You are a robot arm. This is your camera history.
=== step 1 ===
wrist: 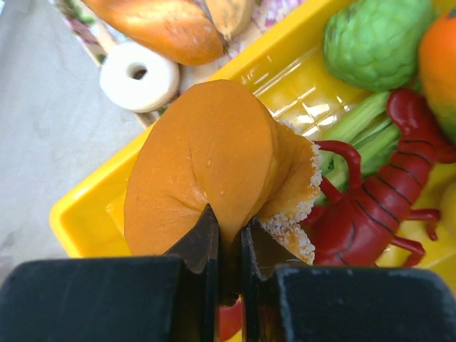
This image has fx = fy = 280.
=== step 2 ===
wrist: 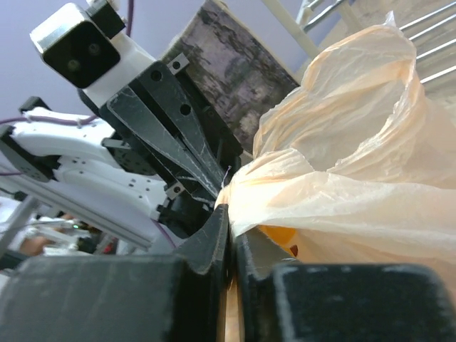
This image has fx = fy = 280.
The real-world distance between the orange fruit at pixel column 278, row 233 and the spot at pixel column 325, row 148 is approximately 89 mm.
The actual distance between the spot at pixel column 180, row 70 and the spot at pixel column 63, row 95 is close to 584 mm.
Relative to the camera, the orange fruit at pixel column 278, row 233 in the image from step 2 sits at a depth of 103 mm.
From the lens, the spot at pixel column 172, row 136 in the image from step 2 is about 194 mm away.
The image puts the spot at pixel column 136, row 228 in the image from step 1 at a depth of 158 mm.
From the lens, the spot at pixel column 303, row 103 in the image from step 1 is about 250 mm away.
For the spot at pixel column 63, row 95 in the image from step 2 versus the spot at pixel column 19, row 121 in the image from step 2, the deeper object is the spot at pixel column 63, row 95 in the image from step 2.
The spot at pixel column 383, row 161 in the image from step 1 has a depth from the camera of 218 mm.
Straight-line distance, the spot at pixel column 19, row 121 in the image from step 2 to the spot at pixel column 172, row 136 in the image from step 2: 361 mm.
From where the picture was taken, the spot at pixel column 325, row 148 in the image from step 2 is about 172 mm away.
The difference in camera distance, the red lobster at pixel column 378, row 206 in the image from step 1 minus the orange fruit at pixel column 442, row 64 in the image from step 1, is 37 mm.
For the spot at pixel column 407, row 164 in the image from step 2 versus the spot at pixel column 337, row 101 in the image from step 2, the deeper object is the spot at pixel column 337, row 101 in the image from step 2.
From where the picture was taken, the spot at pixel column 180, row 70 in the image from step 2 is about 218 mm away.
